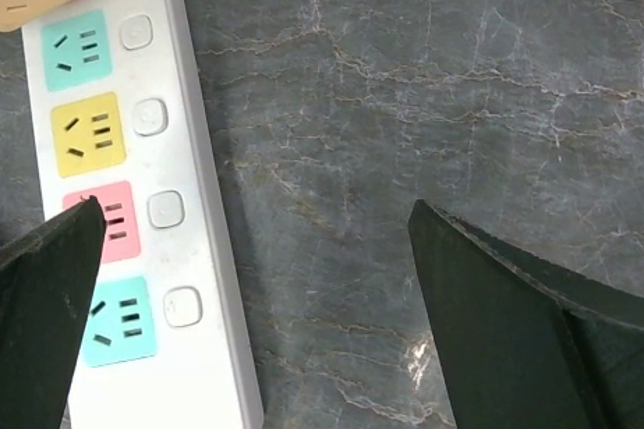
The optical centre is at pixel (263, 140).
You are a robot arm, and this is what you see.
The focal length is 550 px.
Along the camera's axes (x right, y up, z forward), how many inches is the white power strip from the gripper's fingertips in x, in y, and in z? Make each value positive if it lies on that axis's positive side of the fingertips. (-1.5, -3.3, 2.9)
